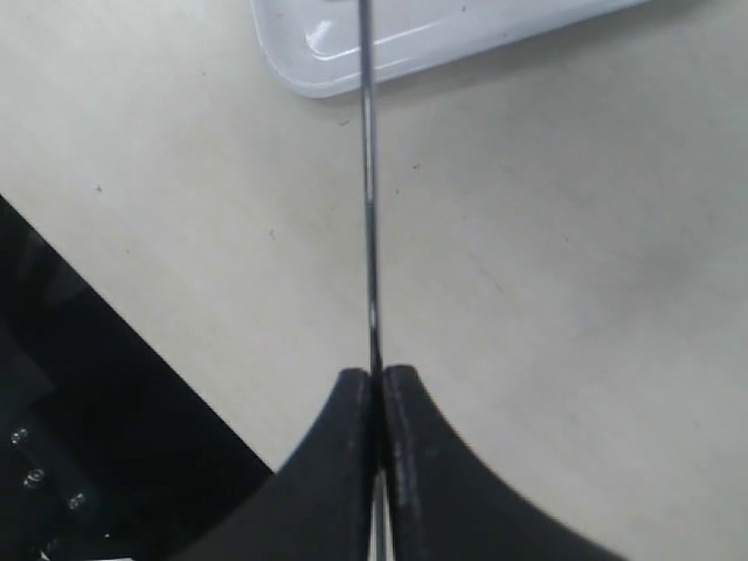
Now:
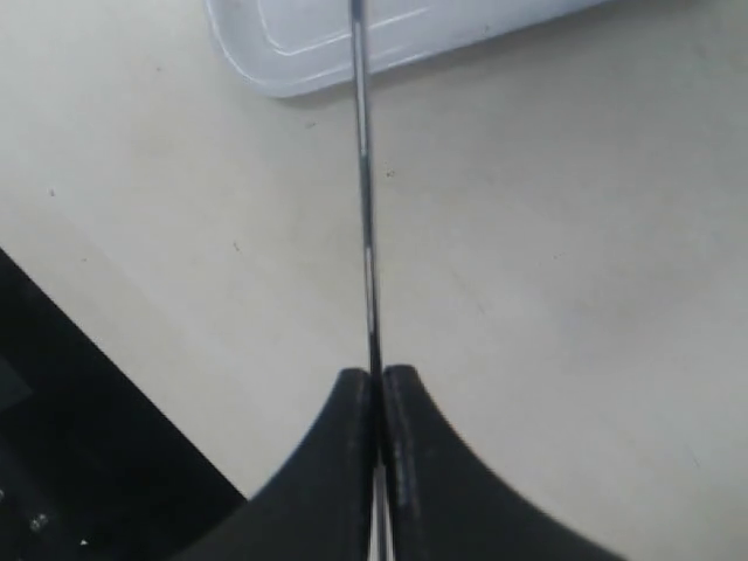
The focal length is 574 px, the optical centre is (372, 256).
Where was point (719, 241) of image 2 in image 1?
[711, 220]
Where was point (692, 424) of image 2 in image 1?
[692, 388]
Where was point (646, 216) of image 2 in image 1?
[647, 199]
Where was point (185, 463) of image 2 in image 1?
[212, 448]
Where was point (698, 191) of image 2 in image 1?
[692, 175]
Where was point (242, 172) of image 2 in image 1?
[279, 166]
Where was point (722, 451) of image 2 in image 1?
[720, 412]
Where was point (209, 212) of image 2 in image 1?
[247, 203]
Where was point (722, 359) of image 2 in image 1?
[717, 326]
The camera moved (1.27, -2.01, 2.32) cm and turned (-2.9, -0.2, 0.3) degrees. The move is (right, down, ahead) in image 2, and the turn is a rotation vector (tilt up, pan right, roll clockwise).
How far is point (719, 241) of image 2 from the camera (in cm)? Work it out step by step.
Same point in image 1: (711, 220)
Lens distortion: small
Corrected for the turn = (711, 220) rotated by (2.9, 0.2, -0.3) degrees = (715, 189)
Shift in y = 189 - 241 = -52 px
Pixels from centre = 189 - 256 = -67 px
Depth = (focal length * move down - pixels from centre * move ahead) / shift = (574 * (-2.01) - (-67) * 2.32) / (-52) = (-1153.74 - (-155.44)) / (-52) = -998.3 / (-52) = 19.2 cm
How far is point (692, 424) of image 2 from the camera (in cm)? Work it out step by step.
Same point in image 1: (692, 388)
Lens distortion: small
Corrected for the turn = (692, 388) rotated by (2.9, 0.2, -0.3) degrees = (692, 356)
Shift in y = 356 - 424 = -68 px
Pixels from centre = 356 - 256 = 100 px
Depth = (focal length * move down - pixels from centre * move ahead) / shift = (574 * (-2.01) - 100 * 2.32) / (-68) = (-1153.74 - 232) / (-68) = -1385.74 / (-68) = 20.4 cm
